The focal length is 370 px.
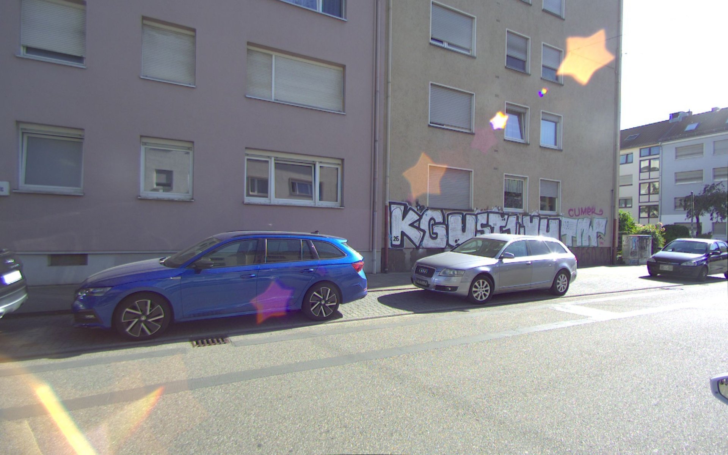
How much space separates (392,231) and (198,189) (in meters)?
5.95

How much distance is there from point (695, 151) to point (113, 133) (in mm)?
54587

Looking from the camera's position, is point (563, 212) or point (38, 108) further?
point (563, 212)

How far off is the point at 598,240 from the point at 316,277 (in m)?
16.6

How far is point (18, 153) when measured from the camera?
26.7ft

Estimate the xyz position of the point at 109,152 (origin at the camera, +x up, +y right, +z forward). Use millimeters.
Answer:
(1715, -5947, 8620)

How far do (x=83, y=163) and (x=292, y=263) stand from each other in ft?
19.4

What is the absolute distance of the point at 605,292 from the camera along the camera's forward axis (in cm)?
981

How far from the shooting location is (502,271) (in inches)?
336

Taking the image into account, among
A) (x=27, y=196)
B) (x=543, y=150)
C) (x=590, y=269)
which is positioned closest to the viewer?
(x=27, y=196)

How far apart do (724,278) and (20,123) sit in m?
21.0

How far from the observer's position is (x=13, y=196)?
25.8 feet

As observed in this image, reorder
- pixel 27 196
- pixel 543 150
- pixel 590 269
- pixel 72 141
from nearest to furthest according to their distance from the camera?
pixel 27 196
pixel 72 141
pixel 590 269
pixel 543 150

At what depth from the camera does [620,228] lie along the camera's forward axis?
813 inches

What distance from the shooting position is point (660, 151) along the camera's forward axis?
44.6 metres

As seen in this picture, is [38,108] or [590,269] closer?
[38,108]

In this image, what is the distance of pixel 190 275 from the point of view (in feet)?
18.0

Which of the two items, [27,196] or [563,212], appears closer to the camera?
[27,196]

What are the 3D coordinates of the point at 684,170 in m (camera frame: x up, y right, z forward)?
(6.57, 36.43, 42.78)

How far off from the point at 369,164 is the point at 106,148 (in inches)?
270

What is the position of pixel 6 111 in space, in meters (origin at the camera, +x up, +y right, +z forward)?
(2.38, -7.50, 7.77)

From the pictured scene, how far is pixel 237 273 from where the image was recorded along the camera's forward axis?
18.9ft

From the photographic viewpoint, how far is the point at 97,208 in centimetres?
853
